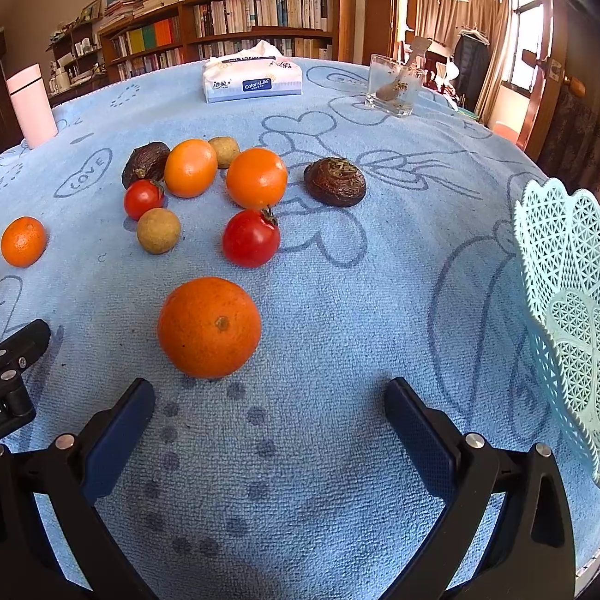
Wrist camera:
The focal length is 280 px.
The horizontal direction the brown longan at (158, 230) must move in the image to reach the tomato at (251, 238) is right.
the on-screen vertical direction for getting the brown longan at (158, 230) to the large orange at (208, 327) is down
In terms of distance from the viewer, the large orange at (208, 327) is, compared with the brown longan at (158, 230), closer.
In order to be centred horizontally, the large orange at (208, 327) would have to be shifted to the right.
